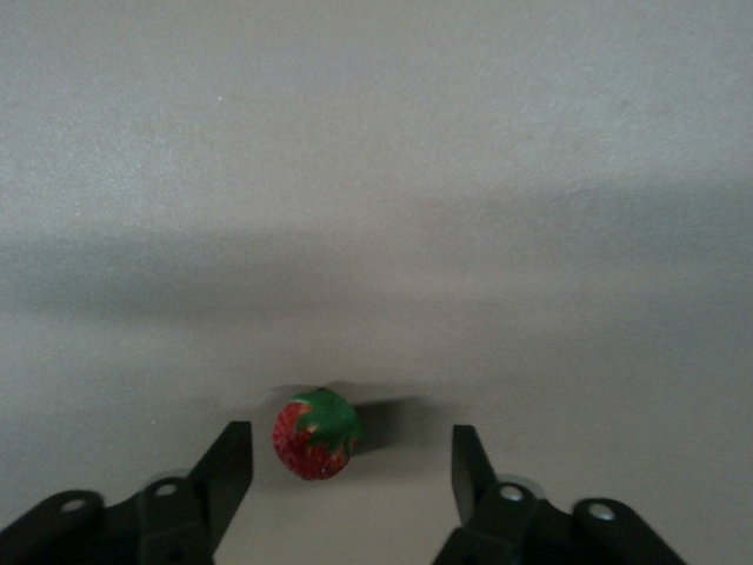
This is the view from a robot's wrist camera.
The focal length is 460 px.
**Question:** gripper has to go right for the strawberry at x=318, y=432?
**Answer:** no

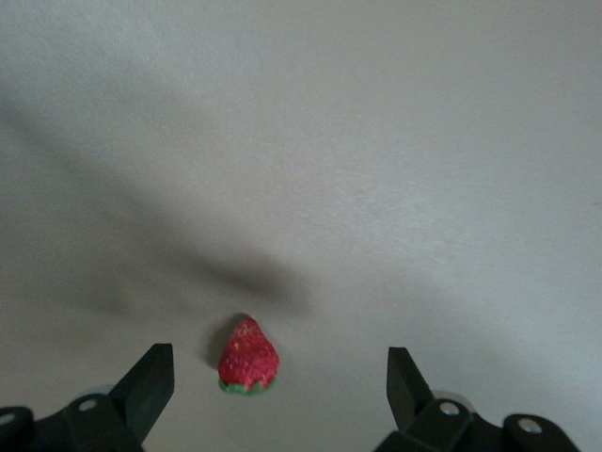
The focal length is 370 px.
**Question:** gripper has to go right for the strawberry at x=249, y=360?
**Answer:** no

